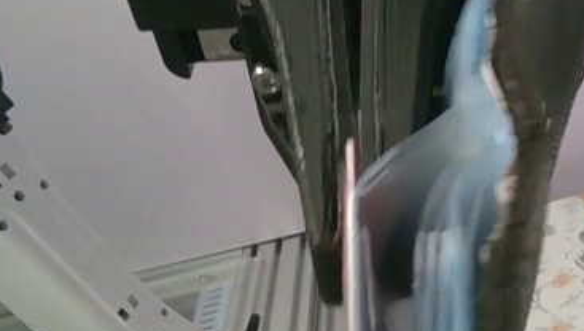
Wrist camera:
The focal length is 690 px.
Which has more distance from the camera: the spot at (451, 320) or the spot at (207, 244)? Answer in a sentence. That would be the spot at (207, 244).
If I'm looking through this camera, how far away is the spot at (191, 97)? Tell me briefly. Close to 72.0 centimeters.
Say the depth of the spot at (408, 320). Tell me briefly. Approximately 7.7 centimeters.
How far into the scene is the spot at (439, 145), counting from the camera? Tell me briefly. Depth: 8.0 centimeters.
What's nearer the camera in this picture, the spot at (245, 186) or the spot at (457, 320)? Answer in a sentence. The spot at (457, 320) is closer.
